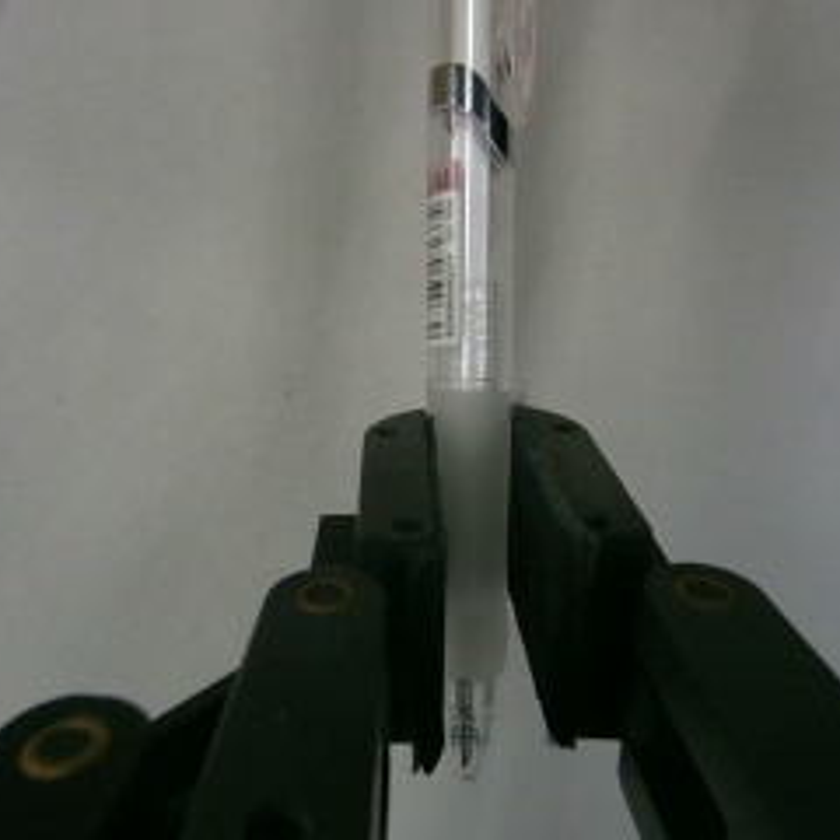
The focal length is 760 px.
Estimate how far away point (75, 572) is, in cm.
14.5
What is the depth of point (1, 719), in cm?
14.4
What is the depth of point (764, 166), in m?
0.15
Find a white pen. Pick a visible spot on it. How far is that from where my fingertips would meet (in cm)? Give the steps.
Where the fingertips would meet: pixel (470, 471), depth ≈ 11.4 cm
White pen: pixel (470, 383), depth ≈ 9.0 cm
Ahead = object depth - fingertip depth = 9.0 - 11.4 = -2.4 cm
Right of the fingertips ≈ -0.2 cm
Down from the fingertips ≈ -1.2 cm
Straight-line distance = √(ahead² + right² + down²) = √((-2.4)² + (-0.2)² + (-1.2)²) = 2.7 cm
